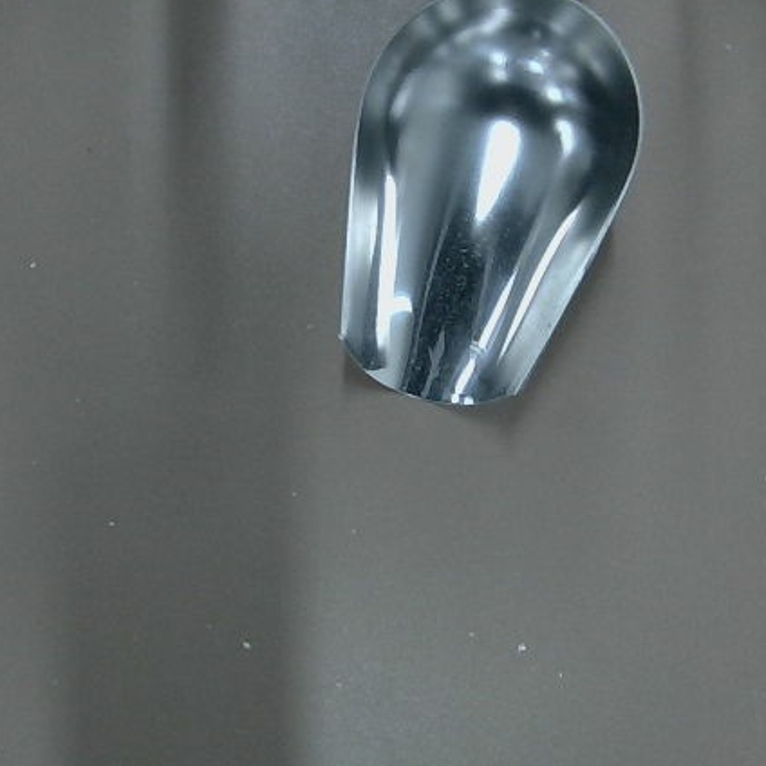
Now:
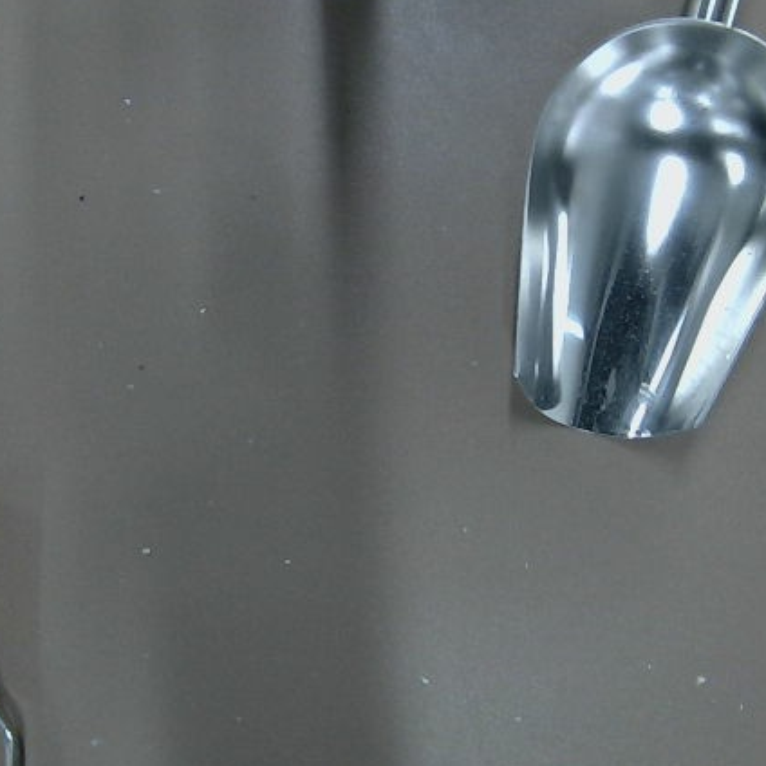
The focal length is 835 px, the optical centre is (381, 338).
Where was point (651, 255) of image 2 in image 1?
[481, 221]
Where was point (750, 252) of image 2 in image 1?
[576, 219]
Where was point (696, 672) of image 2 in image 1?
[517, 641]
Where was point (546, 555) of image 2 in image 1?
[374, 521]
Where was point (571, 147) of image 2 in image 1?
[400, 110]
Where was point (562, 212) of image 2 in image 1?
[390, 177]
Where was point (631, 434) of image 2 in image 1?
[455, 399]
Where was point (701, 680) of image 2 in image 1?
[522, 648]
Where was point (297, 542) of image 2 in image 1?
[122, 504]
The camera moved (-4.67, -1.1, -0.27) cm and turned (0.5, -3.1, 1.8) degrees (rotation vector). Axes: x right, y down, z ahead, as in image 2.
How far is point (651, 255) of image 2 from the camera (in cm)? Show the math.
In image 1: (481, 221)
Lens distortion: small
Without the rotation = (481, 221) rotated by (-0.5, 3.1, -1.8) degrees = (523, 224)
Parallax in x = 523 - 651 = -128 px
Pixels from centre = 523 - 381 = 142 px
Depth = (focal length · move right - pixels from centre · move ahead) / parallax = (835 · (-4.67) - 142 · (-0.27)) / (-128) = (-3899.45 - (-38.34)) / (-128) = -3861.11 / (-128) = 30.2 cm
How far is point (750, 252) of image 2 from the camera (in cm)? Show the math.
In image 1: (576, 219)
Lens distortion: small
Without the rotation = (576, 219) rotated by (-0.5, 3.1, -1.8) degrees = (620, 218)
Parallax in x = 620 - 750 = -130 px
Pixels from centre = 620 - 381 = 239 px
Depth = (focal length · move right - pixels from centre · move ahead) / parallax = (835 · (-4.67) - 239 · (-0.27)) / (-130) = (-3899.45 - (-64.53)) / (-130) = -3834.92 / (-130) = 29.5 cm
